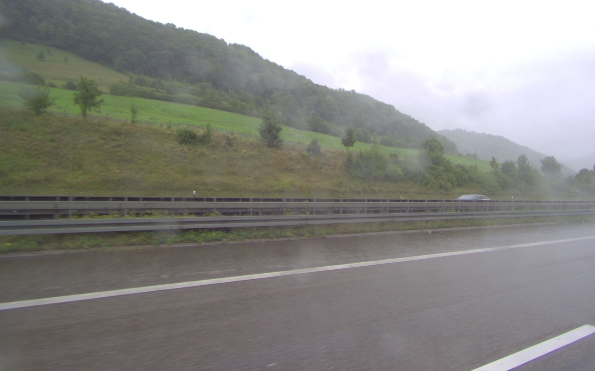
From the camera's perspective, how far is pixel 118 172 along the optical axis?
29.4 m

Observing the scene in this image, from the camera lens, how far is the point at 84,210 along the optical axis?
28.8 feet

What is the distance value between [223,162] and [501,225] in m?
28.8

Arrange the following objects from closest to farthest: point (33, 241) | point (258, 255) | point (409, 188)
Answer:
point (33, 241)
point (258, 255)
point (409, 188)

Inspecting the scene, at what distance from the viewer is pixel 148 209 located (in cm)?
991

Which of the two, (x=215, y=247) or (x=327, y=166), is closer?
(x=215, y=247)

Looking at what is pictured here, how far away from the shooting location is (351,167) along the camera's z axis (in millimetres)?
46324

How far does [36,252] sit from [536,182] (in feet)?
280

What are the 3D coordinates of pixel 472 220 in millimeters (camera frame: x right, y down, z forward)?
(8516, 1641, 15704)

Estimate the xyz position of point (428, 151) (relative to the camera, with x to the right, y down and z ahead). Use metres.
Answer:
(23.47, -5.92, 58.31)

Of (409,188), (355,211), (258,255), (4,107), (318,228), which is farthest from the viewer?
(409,188)

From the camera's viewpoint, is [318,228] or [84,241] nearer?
[84,241]

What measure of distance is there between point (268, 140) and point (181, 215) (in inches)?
1462

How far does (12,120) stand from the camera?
32.9m

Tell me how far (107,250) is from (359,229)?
8.07 m

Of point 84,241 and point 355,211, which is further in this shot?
point 355,211

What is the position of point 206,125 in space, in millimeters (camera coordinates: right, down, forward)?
(-11304, -7183, 41097)

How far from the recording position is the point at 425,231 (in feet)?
46.0

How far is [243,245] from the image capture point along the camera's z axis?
9949 millimetres

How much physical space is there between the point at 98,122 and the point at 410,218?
38.0 meters

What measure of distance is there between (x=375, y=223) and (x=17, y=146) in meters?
32.9

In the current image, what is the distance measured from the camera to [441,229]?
1457cm

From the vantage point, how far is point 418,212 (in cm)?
1378
